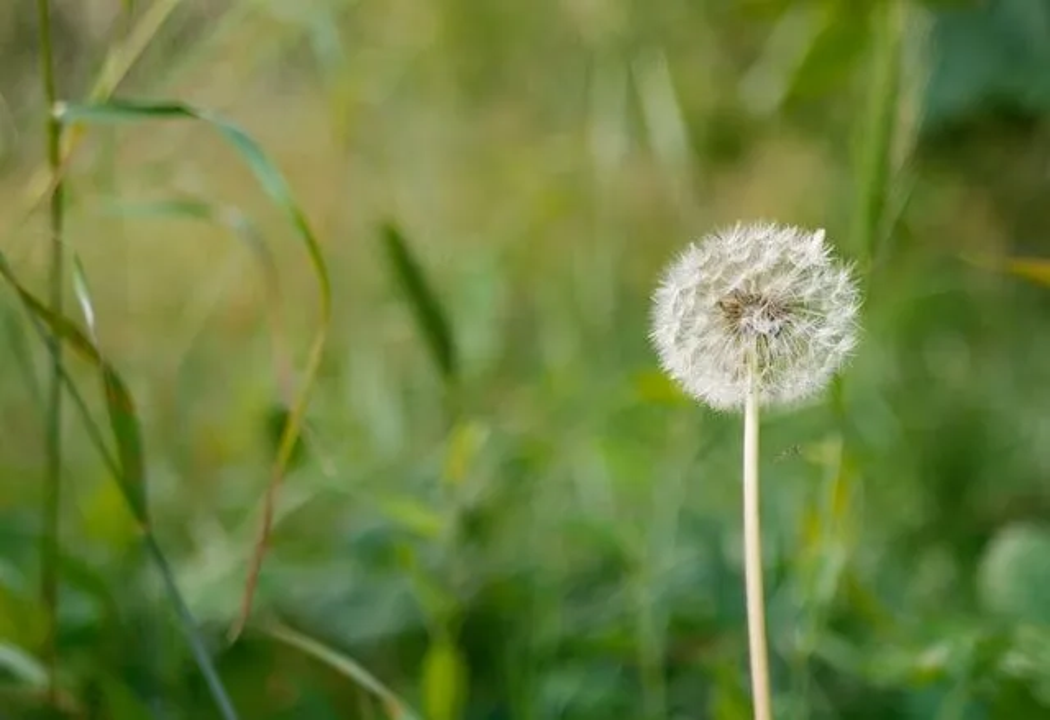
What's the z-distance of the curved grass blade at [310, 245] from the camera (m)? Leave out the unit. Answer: 0.553
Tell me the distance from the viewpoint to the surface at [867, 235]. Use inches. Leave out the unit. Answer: 22.0
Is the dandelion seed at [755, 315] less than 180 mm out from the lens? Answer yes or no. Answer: no
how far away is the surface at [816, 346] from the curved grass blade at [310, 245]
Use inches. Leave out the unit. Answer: 6.7
